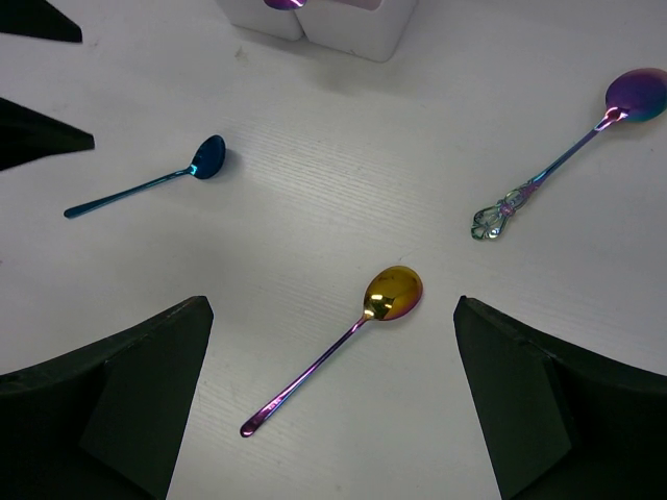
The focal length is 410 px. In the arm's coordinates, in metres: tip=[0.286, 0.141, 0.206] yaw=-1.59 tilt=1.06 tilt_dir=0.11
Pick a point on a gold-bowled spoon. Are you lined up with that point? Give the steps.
Gold-bowled spoon: at (392, 293)
Where the gripper would land if lowered vertically: (386, 317)
Offset right in the picture: about 0.006 m
Offset up in the picture: about 0.020 m
Picture right, in the arm's axes = (cos(yaw), sin(yaw)) = (cos(-1.59), sin(-1.59)) = (-0.019, -1.000)
Picture up, in the arm's axes = (-sin(yaw), cos(yaw)) = (1.000, -0.019)
Move = offset right * picture right + offset up * picture up = 0.006 * (-0.019, -1.000) + 0.020 * (1.000, -0.019) = (0.020, -0.006) m
Target = tip + move = (0.286, 0.141) + (0.020, -0.006) = (0.306, 0.135) m
Distance to move = sqrt(0.020^2 + (-0.006)^2) = 0.021 m
Lined up (within 0.02 m)? 0.021 >= 0.02, so no
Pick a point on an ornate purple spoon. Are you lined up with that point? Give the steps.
Ornate purple spoon: at (568, 156)
Where the gripper would land if lowered vertically: (386, 317)
Offset right in the picture: about 0.149 m
Offset up in the picture: about 0.125 m
Picture right, in the arm's axes = (cos(yaw), sin(yaw)) = (cos(-1.59), sin(-1.59)) = (-0.019, -1.000)
Picture up, in the arm's axes = (-sin(yaw), cos(yaw)) = (1.000, -0.019)
Move = offset right * picture right + offset up * picture up = 0.149 * (-0.019, -1.000) + 0.125 * (1.000, -0.019) = (0.122, -0.151) m
Target = tip + move = (0.286, 0.141) + (0.122, -0.151) = (0.408, -0.010) m
Distance to move = sqrt(0.122^2 + (-0.151)^2) = 0.194 m
Lined up (within 0.02 m)? 0.194 >= 0.02, so no
